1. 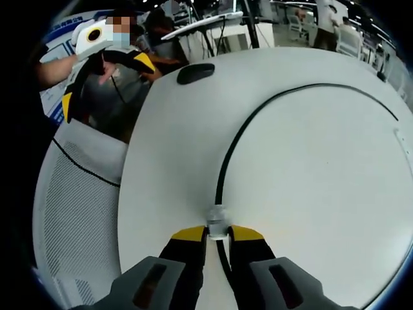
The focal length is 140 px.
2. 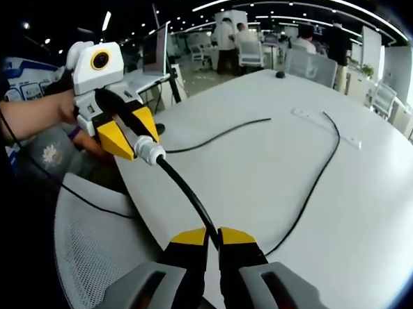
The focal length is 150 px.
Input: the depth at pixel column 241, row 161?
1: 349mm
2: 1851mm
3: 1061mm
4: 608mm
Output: 1
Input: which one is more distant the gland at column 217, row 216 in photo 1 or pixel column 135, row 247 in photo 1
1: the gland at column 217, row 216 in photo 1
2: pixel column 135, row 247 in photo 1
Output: 2
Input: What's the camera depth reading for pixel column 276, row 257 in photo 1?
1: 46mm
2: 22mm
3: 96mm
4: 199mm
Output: 3
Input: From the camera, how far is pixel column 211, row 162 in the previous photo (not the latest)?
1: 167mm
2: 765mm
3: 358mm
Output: 1
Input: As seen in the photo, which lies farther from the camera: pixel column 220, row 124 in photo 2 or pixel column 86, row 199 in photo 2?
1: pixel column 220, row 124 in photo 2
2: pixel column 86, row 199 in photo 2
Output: 1
